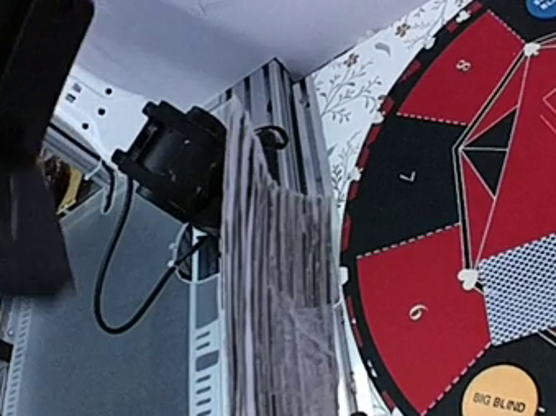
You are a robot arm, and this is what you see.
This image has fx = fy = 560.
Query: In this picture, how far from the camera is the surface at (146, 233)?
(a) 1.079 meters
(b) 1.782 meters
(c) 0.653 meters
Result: (c)
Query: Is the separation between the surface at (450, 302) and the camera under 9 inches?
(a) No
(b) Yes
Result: (a)
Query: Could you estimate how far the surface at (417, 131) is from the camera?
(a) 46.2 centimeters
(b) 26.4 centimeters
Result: (a)
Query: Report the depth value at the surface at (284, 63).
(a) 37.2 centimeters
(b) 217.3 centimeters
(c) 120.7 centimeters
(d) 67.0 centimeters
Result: (d)
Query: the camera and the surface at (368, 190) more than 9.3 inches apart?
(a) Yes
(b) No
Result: (a)
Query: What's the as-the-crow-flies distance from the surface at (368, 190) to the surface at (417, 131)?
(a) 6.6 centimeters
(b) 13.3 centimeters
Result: (a)
